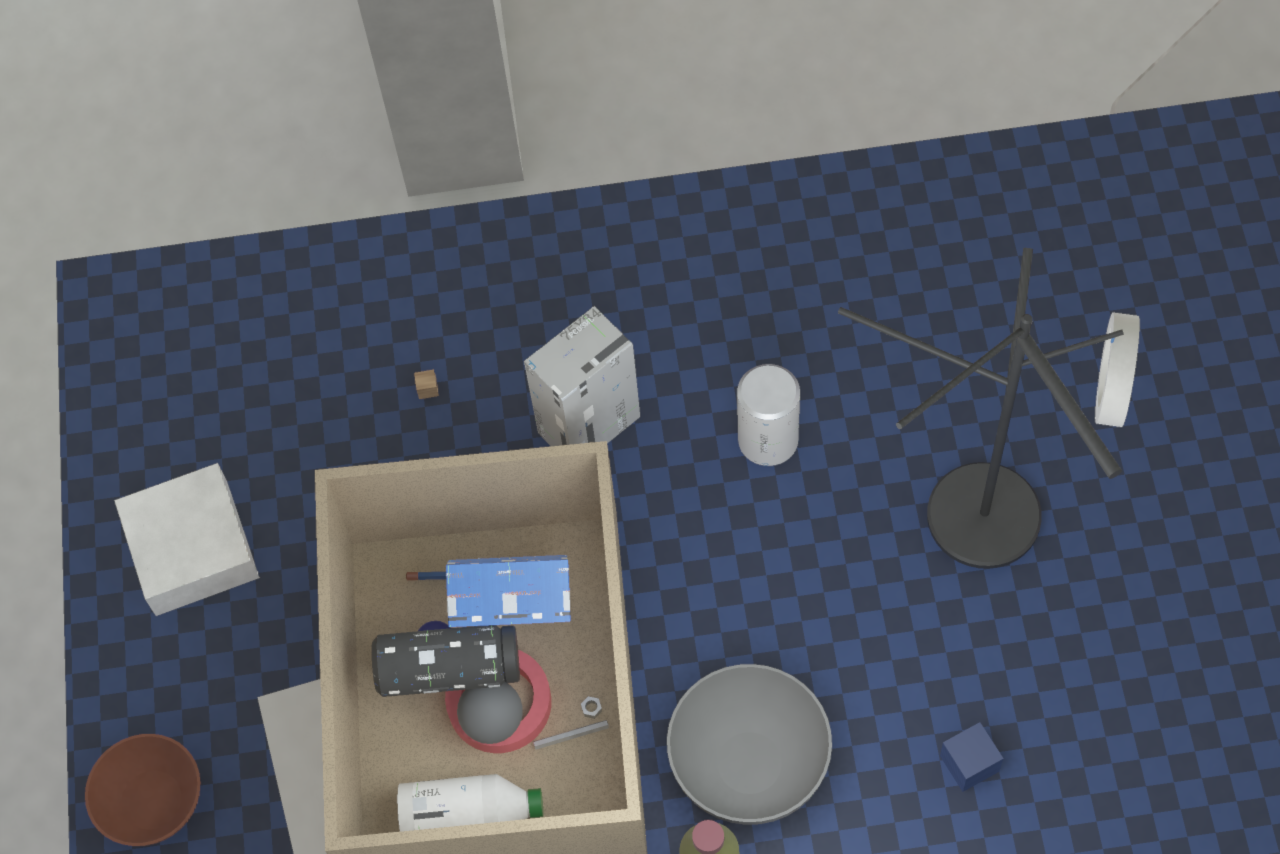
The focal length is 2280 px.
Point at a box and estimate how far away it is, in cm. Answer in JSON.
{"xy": [584, 383], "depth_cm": 236.3}
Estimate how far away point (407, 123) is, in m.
3.587
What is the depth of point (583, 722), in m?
2.374
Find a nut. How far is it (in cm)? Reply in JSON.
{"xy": [588, 702], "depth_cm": 237.7}
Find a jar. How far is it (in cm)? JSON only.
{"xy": [445, 660], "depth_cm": 226.6}
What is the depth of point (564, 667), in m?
2.402
